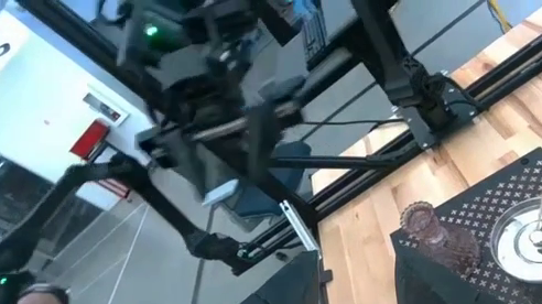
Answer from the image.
The distance from the camera to the silver tin at <540, 263> comes out to 10.7 inches.
Horizontally, the silver tin at <540, 263> is offset from the gripper to the right.
To face the silver tin at <540, 263> head-on, the arm should shift in its camera frame down.
